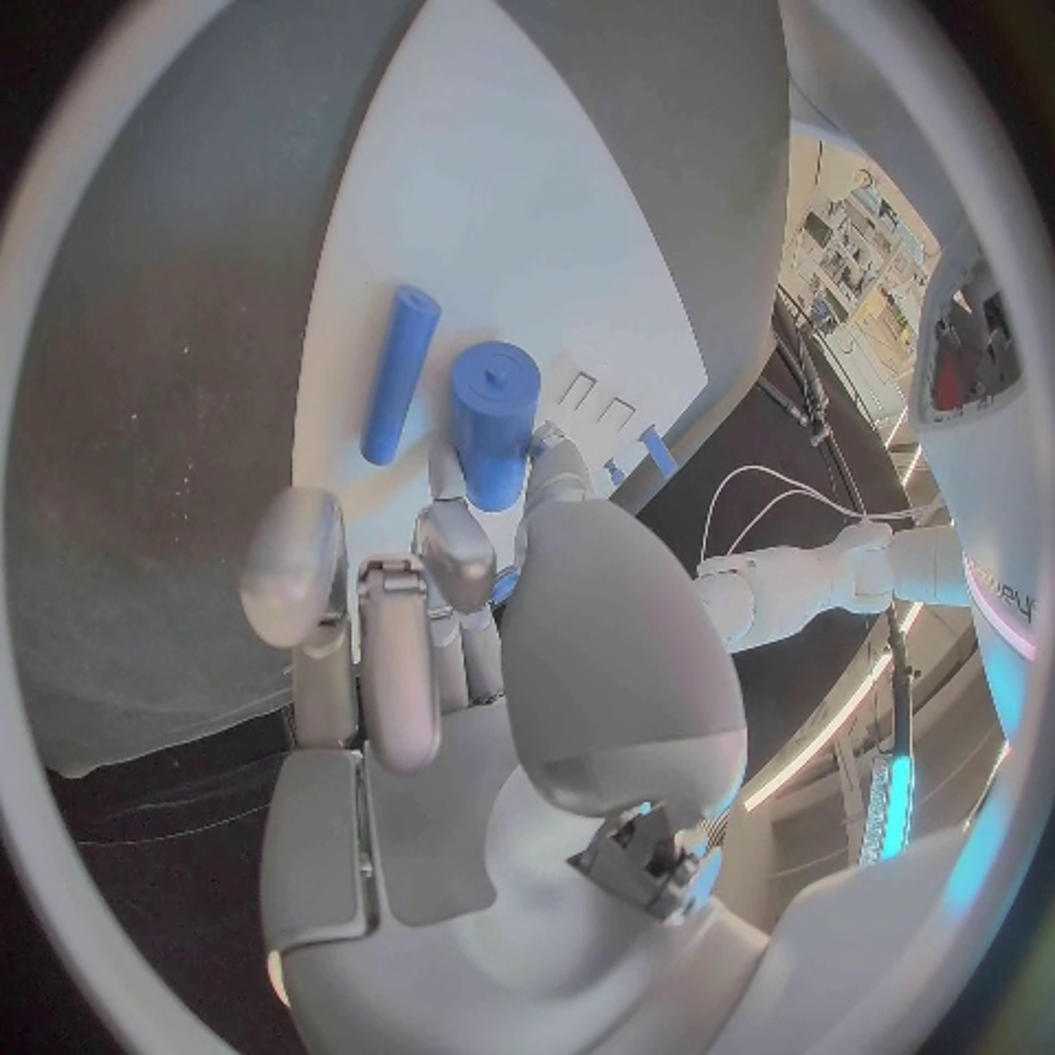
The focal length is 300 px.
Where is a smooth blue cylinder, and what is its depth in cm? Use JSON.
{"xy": [412, 319], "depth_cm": 7.0}
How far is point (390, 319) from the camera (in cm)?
7.3
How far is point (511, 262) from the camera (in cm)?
8.7
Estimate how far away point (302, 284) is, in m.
0.059
